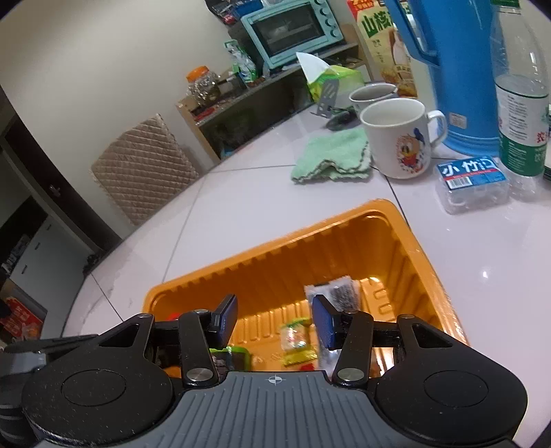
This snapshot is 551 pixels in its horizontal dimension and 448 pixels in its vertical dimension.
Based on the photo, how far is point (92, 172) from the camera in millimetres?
954

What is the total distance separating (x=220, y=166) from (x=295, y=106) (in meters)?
0.845

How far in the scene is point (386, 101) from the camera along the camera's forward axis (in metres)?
0.283

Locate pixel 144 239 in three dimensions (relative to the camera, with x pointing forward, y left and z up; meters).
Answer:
(0.534, 0.297, -0.003)

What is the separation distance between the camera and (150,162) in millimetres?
1049

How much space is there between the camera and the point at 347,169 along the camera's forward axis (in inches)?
13.07

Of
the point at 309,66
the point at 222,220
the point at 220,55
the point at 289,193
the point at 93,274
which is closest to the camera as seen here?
the point at 289,193

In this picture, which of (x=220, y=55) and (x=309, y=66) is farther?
(x=220, y=55)

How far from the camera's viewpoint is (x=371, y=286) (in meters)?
0.227

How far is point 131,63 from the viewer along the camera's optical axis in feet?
3.061

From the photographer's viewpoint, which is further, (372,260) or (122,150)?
(122,150)

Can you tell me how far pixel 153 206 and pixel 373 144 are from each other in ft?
3.642

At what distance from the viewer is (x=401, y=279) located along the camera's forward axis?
17.9 centimetres

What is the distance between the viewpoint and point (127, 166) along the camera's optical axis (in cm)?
101.7

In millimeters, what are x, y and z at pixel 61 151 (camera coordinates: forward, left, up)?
(985, 1165, 473)

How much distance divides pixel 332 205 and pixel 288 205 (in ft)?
0.227

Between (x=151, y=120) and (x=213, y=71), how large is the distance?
443mm

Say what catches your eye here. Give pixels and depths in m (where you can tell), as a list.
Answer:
- striped packet [333,292]: 0.217 m
- green packet [296,341]: 0.213 m
- oven [296,27]: 0.907 m
- clear toothpick box [472,183]
